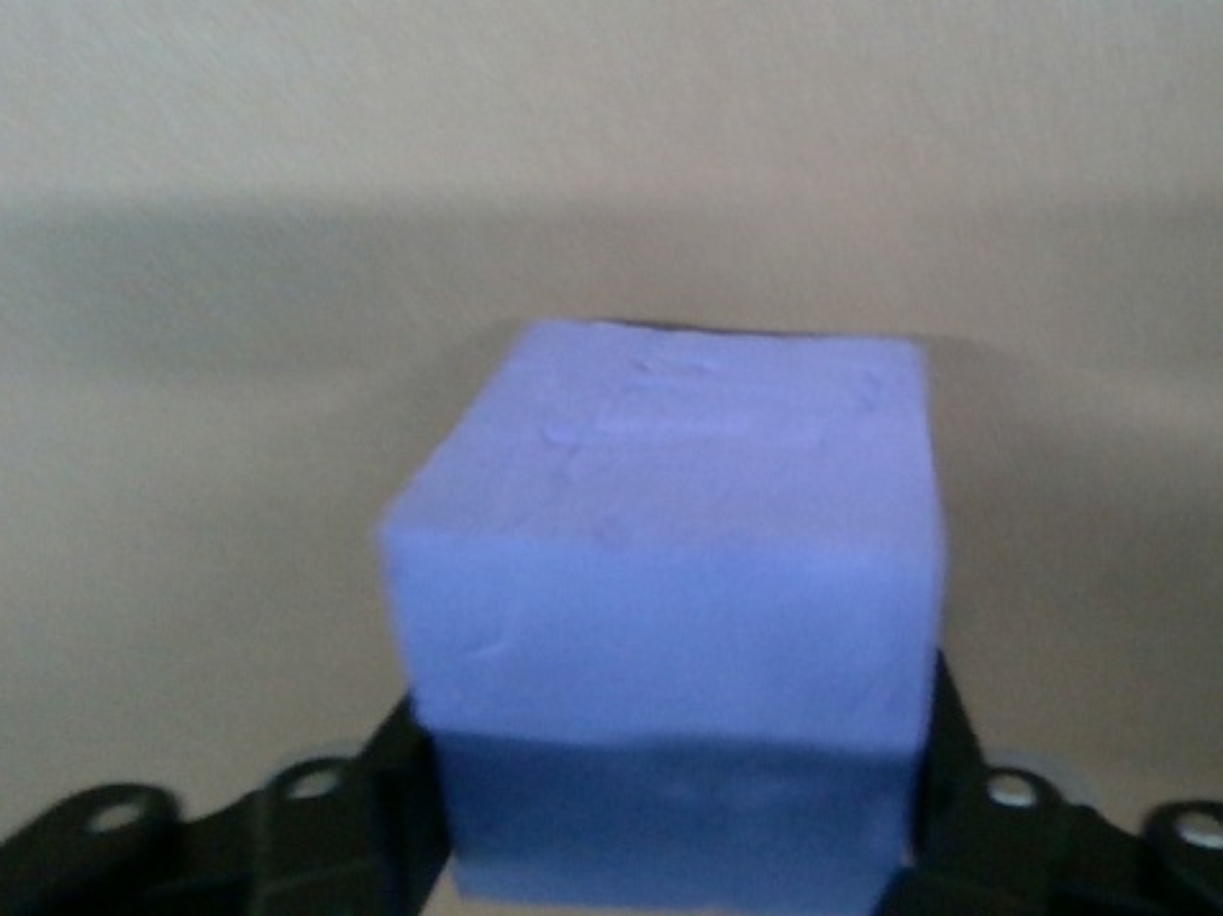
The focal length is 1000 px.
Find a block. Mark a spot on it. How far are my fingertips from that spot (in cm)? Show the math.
Where the fingertips would meet: pixel (691, 718), depth ≈ 16.4 cm
Block: pixel (662, 560), depth ≈ 11.3 cm
Forward = object depth - fingertip depth = 11.3 - 16.4 = -5.1 cm
Right of the fingertips ≈ 0.0 cm
Down from the fingertips ≈ -3.7 cm
Total distance = sqrt(forward^2 + right^2 + down^2) = sqrt((-5.1)^2 + 0.0^2 + (-3.7)^2) = 6.3 cm
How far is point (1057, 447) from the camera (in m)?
0.171
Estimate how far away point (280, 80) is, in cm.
16.1
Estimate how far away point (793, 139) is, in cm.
16.0
